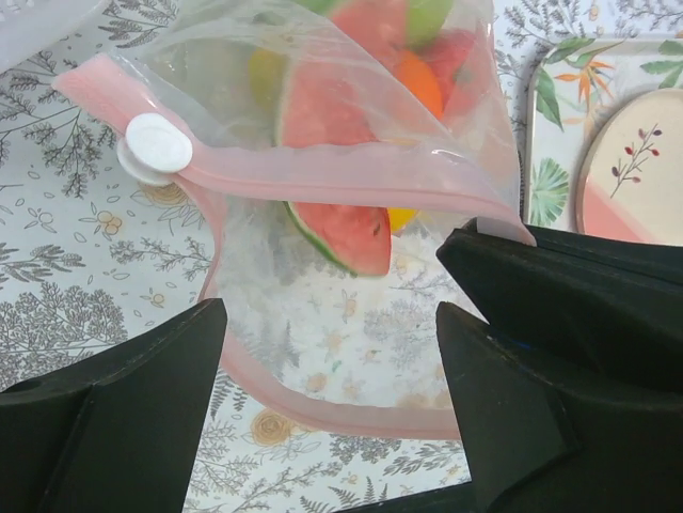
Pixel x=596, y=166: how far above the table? 0.015 meters
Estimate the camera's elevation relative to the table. 0.335 meters
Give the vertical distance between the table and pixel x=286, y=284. 0.000 meters
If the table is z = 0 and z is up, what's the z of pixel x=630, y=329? 0.283 meters
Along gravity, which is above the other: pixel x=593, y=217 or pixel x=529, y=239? pixel x=529, y=239
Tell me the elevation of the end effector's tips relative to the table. 0.203 meters
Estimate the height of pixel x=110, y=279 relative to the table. 0.000 meters
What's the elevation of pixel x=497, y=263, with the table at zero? 0.255 meters
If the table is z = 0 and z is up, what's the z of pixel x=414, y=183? 0.252 meters
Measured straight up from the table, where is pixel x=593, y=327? 0.276 meters
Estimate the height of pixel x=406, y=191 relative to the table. 0.251 meters
